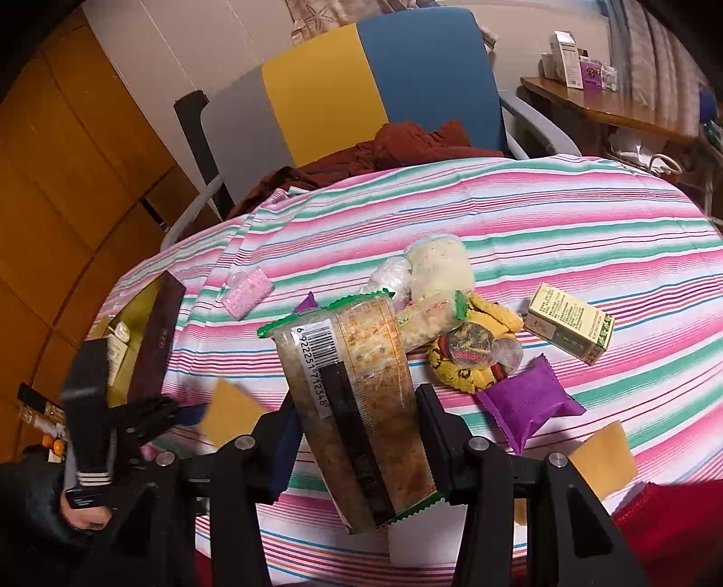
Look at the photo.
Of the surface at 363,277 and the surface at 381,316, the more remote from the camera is the surface at 363,277.
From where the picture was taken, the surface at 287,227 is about 41.2 cm away.
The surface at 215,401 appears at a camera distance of 24.1 cm.
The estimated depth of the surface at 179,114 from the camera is 85.7 cm.
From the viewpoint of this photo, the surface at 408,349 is 18.6 cm away.
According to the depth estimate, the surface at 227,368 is 28.9 cm from the camera.
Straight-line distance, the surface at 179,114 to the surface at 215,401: 143.0 cm.
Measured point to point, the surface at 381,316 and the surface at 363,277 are 20.2 cm apart.
